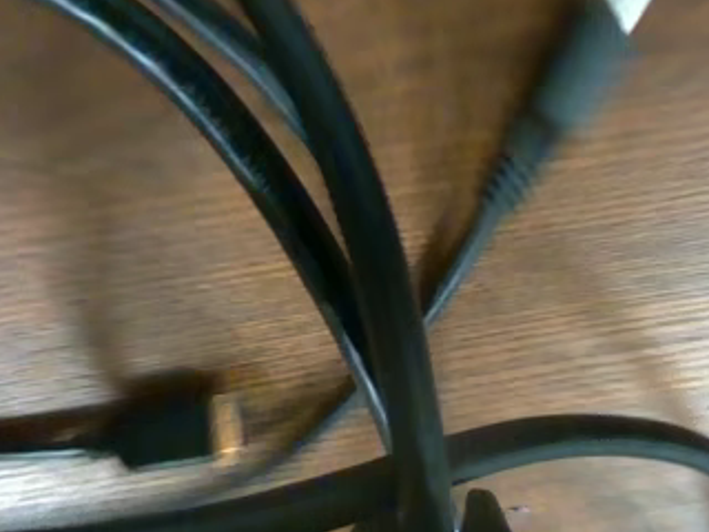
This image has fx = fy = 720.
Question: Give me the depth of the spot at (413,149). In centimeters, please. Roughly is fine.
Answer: 14

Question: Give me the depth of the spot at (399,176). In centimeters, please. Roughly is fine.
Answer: 14

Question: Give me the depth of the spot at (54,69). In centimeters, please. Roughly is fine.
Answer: 14

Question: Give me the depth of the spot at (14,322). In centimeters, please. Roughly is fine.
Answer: 16

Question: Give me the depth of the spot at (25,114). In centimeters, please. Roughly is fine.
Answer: 15

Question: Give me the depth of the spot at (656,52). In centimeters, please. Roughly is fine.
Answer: 13

